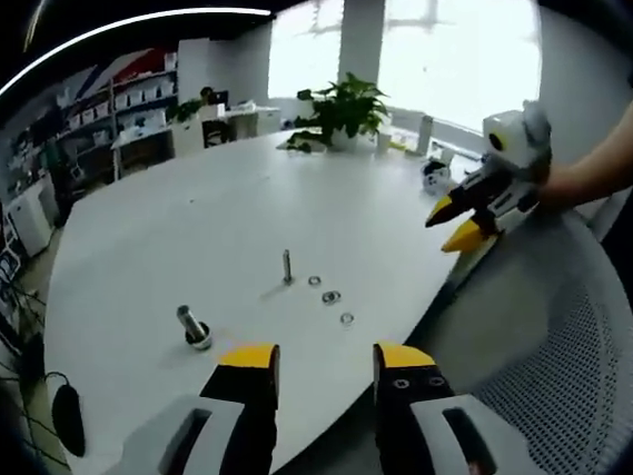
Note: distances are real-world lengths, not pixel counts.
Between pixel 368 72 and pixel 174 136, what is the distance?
2.472 m

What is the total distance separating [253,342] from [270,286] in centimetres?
10.0

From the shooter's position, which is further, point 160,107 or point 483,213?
point 160,107

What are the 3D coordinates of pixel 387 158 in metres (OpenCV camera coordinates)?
(0.311, -0.348, 0.964)

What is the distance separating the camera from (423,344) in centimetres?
27.2

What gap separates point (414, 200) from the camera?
0.627 metres

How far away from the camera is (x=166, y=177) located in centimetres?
76.3

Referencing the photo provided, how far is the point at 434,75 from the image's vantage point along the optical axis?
1.813 m

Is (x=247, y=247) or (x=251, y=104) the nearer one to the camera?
(x=247, y=247)

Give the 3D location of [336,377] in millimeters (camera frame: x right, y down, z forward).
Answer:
(22, 163, 239)

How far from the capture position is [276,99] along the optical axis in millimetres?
3579

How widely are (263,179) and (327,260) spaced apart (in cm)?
41.7

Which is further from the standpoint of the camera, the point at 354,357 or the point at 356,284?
the point at 356,284

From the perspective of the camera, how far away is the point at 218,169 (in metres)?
0.797

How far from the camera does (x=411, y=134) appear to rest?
1.685 m

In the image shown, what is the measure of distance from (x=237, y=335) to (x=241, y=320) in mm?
24

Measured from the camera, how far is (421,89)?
1.998m

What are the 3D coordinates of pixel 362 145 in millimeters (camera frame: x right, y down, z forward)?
(233, -478, 1140)

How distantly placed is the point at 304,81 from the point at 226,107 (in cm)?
126.3

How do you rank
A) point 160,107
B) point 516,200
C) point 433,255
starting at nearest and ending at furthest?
1. point 516,200
2. point 433,255
3. point 160,107

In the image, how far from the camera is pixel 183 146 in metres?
2.403

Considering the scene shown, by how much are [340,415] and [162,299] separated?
12.27 inches

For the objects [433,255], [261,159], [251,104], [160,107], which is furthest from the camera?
[160,107]
